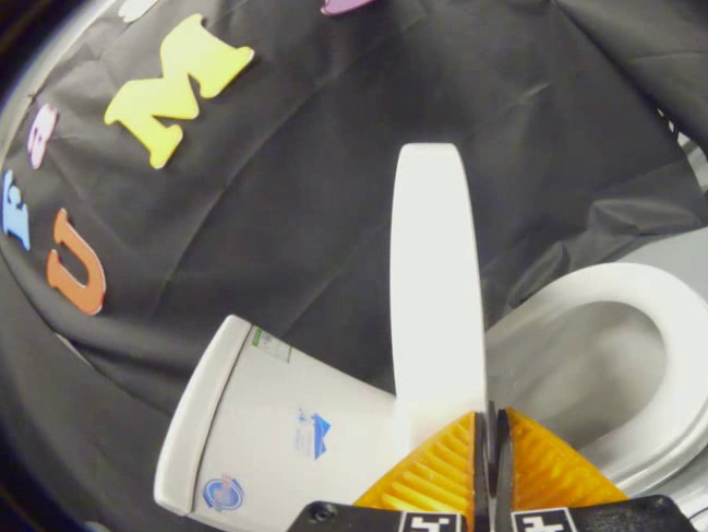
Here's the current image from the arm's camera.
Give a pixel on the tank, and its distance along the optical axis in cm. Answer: (262, 435), 35.7 centimeters
